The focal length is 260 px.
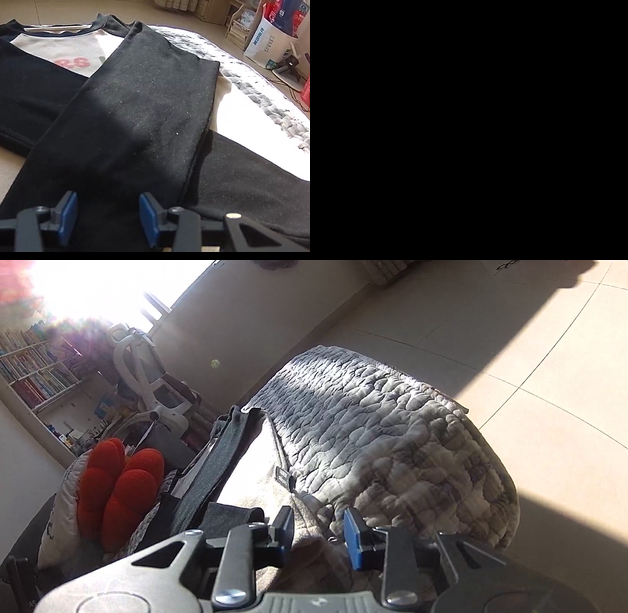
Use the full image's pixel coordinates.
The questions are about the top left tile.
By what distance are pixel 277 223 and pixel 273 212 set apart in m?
0.013

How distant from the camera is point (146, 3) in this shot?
2246 mm

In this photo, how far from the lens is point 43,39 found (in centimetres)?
32.0

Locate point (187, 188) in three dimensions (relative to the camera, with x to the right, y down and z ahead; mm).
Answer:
(23, 42, 176)

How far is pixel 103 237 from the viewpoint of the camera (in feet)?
0.447

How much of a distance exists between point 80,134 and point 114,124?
3.1 cm

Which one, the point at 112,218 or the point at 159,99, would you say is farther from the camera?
the point at 159,99

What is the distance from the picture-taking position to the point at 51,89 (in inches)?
9.19

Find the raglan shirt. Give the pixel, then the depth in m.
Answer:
[72,55], 0.304 m

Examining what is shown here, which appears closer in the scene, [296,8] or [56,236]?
[56,236]

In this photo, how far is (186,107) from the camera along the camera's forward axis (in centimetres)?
26.2

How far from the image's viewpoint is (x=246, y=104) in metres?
0.317

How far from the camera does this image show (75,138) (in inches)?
7.25

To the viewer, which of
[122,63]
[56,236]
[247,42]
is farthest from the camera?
[247,42]

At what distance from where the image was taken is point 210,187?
191 mm

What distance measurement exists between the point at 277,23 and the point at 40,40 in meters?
1.663

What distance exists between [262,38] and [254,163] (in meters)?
1.709

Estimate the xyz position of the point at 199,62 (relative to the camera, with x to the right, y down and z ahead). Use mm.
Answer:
(65, -89, 357)
